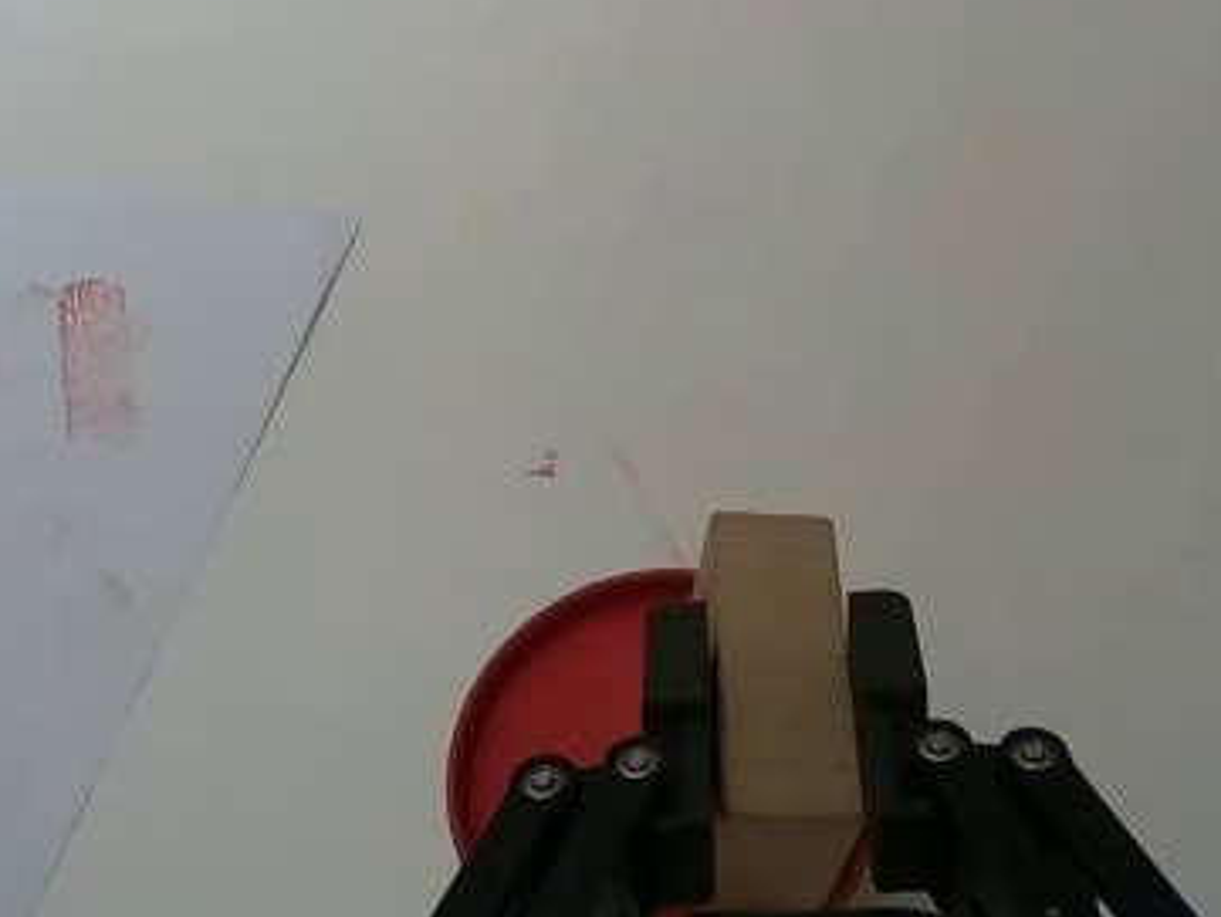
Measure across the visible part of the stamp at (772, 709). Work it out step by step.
True size ≈ 1.6 cm
Opposite edges: (721, 713), (850, 705)
Apparent size = √((850 - 721)² + (713 - 705)²) = 129 px
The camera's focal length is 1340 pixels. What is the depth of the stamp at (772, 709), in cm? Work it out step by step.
Distance from the camera = focal length × true size / apparent size = 1340 × 1.6 / 129 = 16.6 cm
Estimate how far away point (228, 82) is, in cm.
32.0
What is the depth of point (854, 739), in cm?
15.7
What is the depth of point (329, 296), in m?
0.274
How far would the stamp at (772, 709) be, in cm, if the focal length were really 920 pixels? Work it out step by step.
Distance from the camera = focal length × true size / apparent size = 920 × 1.6 / 129 = 11.4 cm
